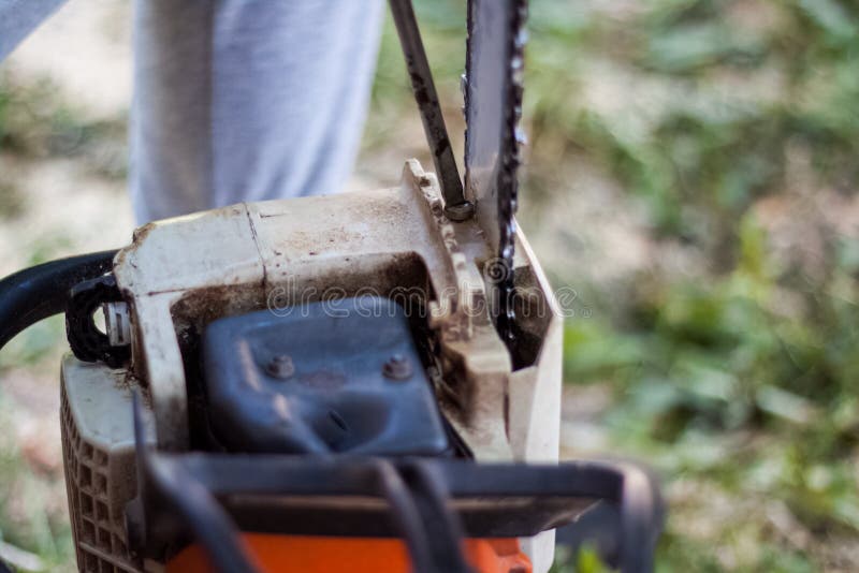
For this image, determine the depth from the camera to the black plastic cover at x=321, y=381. About 54.2 cm.
